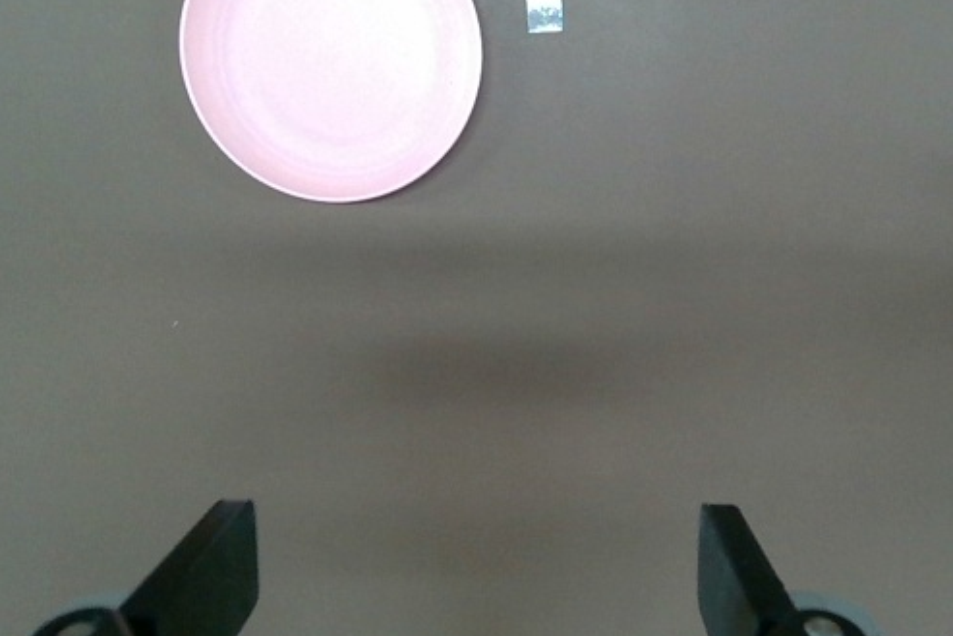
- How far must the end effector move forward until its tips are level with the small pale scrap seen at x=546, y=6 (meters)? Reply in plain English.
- Ignoring sideways offset, the small pale scrap seen at x=546, y=6 is ahead of the fingertips along the gripper's axis by 0.368 meters.
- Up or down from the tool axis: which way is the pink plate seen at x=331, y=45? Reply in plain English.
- In the gripper's frame, the vertical direction toward the pink plate seen at x=331, y=45 is up.
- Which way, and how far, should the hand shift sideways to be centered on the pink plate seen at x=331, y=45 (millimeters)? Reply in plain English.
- I need to move sideways to line up with the pink plate seen at x=331, y=45, and the move is 124 millimeters left.
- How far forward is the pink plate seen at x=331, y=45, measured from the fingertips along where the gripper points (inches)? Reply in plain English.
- In the pointing direction, the distance still to close between the jaws and the pink plate seen at x=331, y=45 is 14.2 inches.
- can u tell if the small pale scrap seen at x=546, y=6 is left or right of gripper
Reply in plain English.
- The small pale scrap seen at x=546, y=6 is positioned to the gripper's right.
